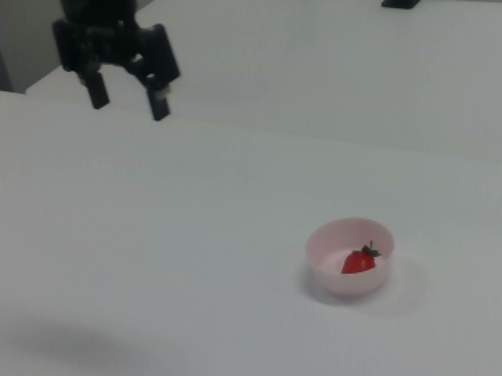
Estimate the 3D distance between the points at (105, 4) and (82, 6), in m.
0.023
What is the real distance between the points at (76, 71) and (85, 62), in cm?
3.7
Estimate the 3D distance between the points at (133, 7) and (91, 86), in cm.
12.2
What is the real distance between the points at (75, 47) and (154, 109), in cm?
12.2
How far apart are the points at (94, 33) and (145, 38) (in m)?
0.075
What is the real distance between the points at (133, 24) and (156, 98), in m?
0.081
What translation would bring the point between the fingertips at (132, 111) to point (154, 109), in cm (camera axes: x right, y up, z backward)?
3.0, -0.2, 4.0
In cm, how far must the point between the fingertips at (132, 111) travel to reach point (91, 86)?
5.3
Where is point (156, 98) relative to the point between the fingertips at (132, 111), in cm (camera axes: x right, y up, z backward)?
3.4, 1.0, 4.6
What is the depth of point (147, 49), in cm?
84.0
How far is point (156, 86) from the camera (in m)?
0.870
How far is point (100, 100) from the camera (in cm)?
94.5
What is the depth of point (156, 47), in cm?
84.2
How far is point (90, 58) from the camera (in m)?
0.892
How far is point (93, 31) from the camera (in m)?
0.875
